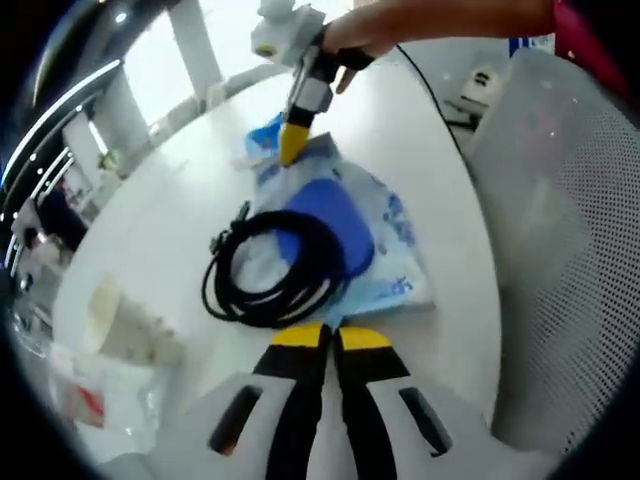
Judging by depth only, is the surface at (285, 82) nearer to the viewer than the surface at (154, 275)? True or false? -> false
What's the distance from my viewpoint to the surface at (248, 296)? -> 0.147 m
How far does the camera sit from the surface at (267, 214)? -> 0.185 m
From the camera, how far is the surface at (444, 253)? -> 0.153 m
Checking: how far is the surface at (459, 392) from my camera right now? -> 0.085 m
